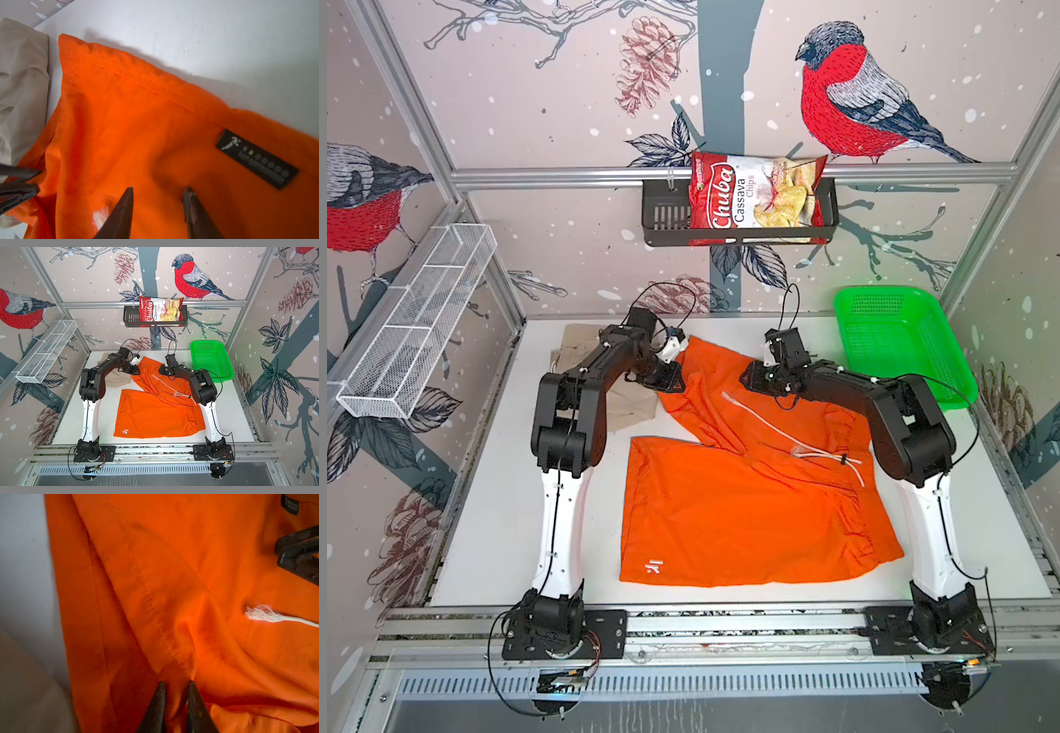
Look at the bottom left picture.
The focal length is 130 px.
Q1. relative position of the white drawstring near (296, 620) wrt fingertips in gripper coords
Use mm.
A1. Right by 150 millimetres, up by 3 millimetres, forward by 80 millimetres.

